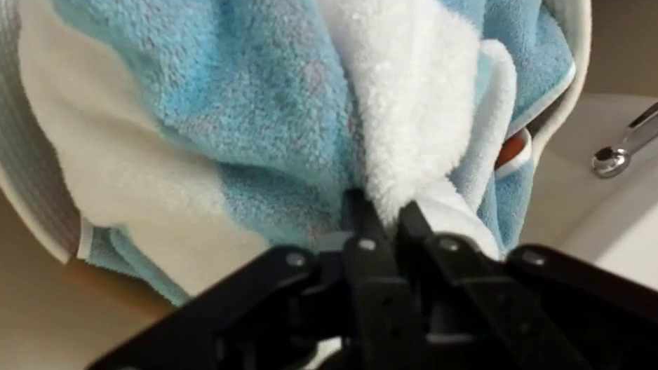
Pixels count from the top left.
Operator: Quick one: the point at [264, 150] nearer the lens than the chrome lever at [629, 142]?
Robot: yes
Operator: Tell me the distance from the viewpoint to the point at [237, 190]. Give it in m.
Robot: I'd estimate 0.172m.
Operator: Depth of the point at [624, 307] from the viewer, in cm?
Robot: It's about 10.7cm away.
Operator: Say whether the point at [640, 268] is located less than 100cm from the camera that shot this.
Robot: yes
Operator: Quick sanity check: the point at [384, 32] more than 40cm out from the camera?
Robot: no
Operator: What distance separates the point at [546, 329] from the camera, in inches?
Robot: 3.7in from the camera.
